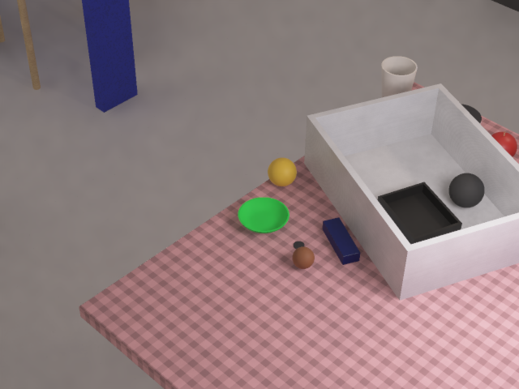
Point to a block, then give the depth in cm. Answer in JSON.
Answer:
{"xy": [340, 241], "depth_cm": 167.0}

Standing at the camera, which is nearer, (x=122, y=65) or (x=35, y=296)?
(x=35, y=296)

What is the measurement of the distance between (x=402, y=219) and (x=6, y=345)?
4.257ft

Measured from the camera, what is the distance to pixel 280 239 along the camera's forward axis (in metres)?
1.704

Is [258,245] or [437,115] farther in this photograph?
[437,115]

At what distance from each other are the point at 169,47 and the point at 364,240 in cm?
216.4

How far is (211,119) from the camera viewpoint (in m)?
3.307

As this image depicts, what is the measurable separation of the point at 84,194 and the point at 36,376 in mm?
732

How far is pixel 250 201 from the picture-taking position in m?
1.753

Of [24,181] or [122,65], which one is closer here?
[24,181]

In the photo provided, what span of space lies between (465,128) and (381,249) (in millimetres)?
353

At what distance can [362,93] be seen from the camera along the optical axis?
11.278 feet

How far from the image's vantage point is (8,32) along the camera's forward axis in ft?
12.244

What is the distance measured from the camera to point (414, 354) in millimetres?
1507

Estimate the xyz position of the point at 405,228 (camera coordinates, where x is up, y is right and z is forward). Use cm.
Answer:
(-6.3, 26.8, 169.0)

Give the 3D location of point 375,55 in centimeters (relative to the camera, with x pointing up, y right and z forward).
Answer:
(54.8, 45.5, 363.2)

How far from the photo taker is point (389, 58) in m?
1.966

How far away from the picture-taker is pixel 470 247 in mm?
1577
